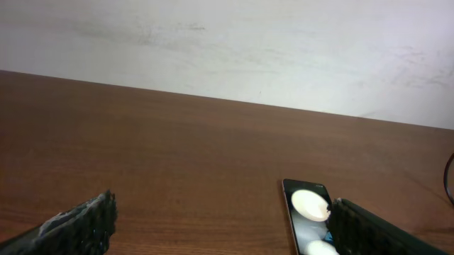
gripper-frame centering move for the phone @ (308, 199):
right by 11.9 cm, then down by 17.0 cm
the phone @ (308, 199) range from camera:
33.7 cm
